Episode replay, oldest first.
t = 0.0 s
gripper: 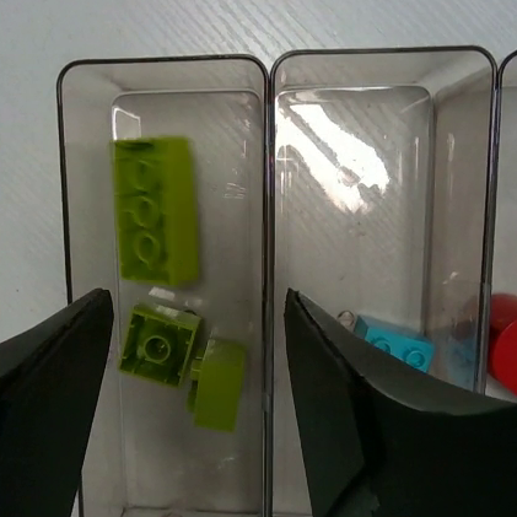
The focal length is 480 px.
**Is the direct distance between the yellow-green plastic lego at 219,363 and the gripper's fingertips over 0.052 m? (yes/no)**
Yes

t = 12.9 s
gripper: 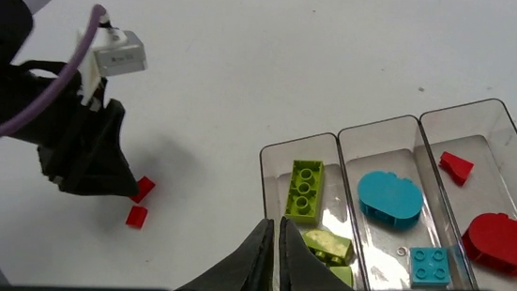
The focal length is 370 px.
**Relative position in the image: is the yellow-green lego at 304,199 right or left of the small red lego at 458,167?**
Left

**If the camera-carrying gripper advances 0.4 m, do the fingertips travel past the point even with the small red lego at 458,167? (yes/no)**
Yes

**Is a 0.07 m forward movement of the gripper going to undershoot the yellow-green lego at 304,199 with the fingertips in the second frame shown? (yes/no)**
Yes

